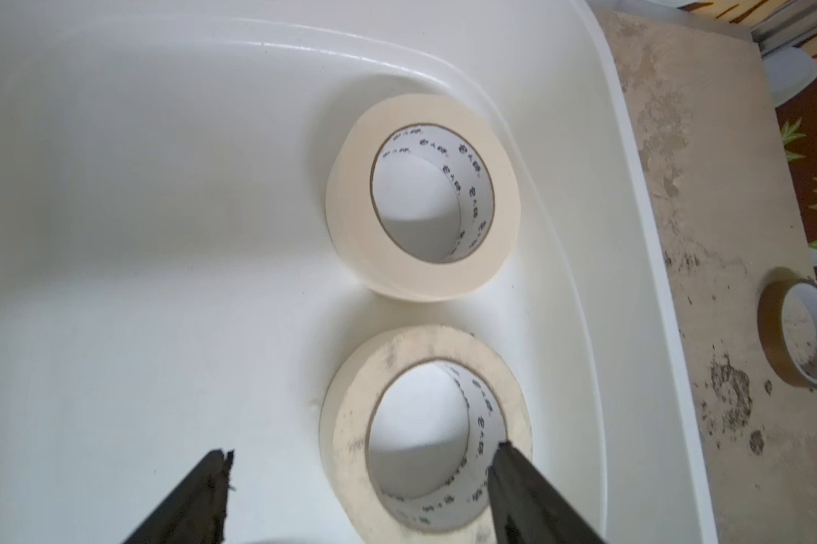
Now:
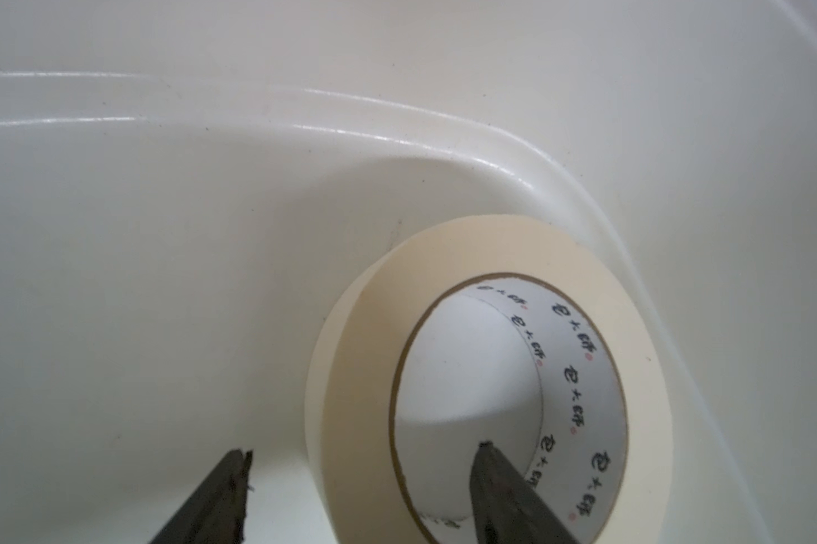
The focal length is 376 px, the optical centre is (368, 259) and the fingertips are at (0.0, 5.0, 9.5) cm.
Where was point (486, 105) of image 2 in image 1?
[423, 38]
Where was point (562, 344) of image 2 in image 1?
[466, 172]
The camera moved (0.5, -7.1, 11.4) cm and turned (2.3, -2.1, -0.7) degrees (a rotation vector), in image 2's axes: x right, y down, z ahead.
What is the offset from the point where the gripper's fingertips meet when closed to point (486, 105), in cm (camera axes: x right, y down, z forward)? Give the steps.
Match in image 1: (423, 38)
Lens distortion: small
Without the rotation = (423, 38) rotated by (-2.3, 2.1, 0.7) degrees = (438, 57)
Disparity in x = 438 - 486 = -48 px
Pixels from centre = 438 - 368 = 70 px
Depth = (focal length · move right - pixels from centre · move ahead) / disparity = (376 · 0.5 - 70 · 11.4) / (-48) = (188 - 798) / (-48) = -610 / (-48) = 12.7 cm
Right of the camera ≈ 4.0 cm
Down from the camera ≈ -4.9 cm
Offset = (right, down, depth) - fingertips = (4.0, -4.9, 12.7) - (0.0, 5.0, 9.5) = (4.0, -9.9, 3.2) cm
Would closing now pinch that exact spot? no
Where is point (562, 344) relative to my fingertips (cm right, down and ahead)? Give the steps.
Match in image 1: (466, 172)
Lens distortion: small, but non-square pixels can throw off triangulation
Estimated depth ≈ 13.8 cm
Right of the camera ≈ 7.1 cm
Down from the camera ≈ 2.9 cm
Offset = (right, down, depth) - fingertips = (7.1, 2.9, 13.8) - (0.0, 5.0, 9.5) = (7.1, -2.1, 4.3) cm
Would closing now pinch that exact spot? no
